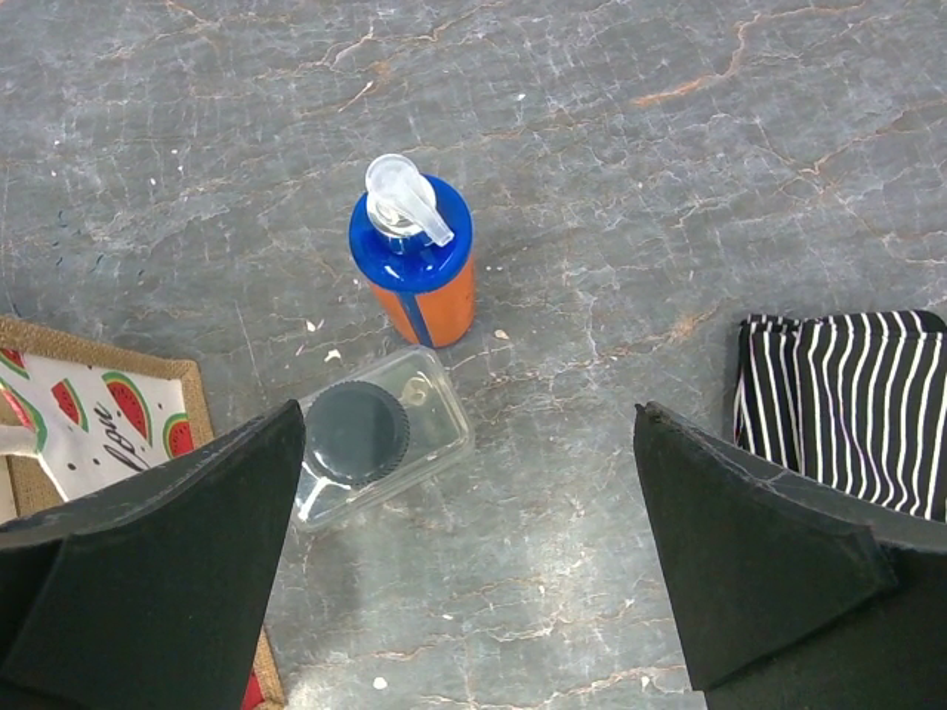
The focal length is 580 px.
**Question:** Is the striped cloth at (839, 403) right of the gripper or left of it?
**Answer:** right

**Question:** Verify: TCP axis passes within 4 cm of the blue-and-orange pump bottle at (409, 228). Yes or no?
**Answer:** yes

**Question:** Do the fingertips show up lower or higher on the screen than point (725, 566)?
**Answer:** higher

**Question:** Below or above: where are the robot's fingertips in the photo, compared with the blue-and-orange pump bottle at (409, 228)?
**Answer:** below

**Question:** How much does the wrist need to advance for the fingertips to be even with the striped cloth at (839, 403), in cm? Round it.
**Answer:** 10 cm

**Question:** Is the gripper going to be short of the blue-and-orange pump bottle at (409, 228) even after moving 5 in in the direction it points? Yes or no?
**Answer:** no

